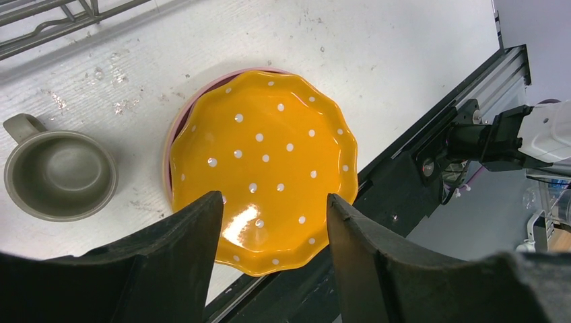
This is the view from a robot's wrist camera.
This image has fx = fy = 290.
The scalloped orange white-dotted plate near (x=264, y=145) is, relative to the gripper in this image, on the left.
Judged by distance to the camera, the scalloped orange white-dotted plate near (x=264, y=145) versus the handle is farther.
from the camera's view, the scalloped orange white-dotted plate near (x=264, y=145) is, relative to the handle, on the right.
